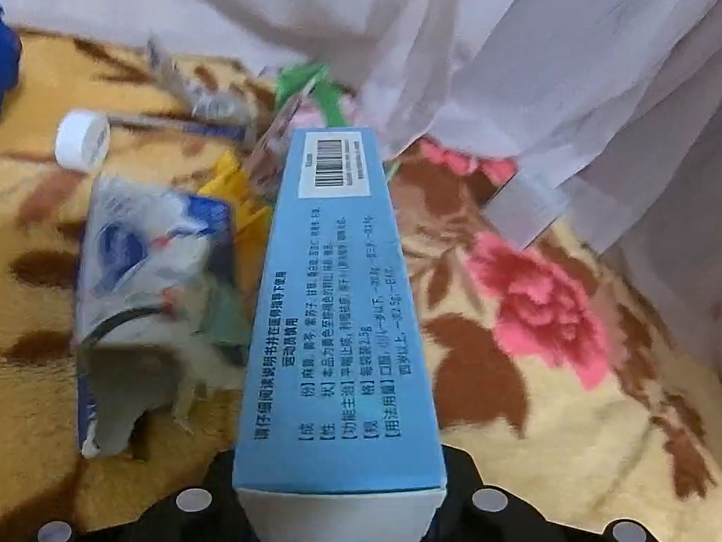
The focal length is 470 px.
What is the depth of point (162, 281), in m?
0.126
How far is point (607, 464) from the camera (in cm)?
27.8
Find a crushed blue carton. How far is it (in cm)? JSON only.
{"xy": [339, 474], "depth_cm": 6.3}
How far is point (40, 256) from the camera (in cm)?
16.1
